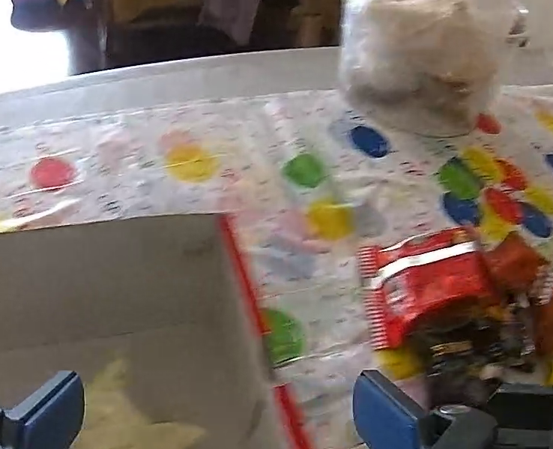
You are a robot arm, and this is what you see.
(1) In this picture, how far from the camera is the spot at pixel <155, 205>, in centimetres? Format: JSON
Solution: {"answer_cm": 47.7}
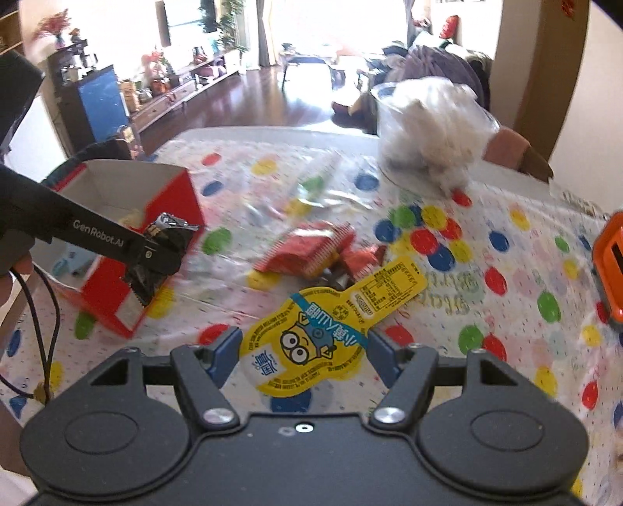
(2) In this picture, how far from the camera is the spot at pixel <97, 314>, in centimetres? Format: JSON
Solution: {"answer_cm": 26.8}
